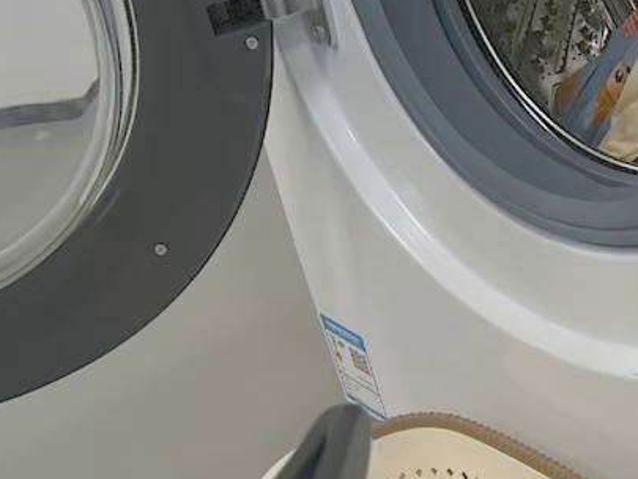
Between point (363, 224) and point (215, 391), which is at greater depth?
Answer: Point (215, 391)
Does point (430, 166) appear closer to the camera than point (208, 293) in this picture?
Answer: Yes
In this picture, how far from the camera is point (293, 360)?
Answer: 90.6 cm
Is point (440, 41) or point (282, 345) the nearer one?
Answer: Point (440, 41)
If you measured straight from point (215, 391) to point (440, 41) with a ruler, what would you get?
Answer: 52.5 cm
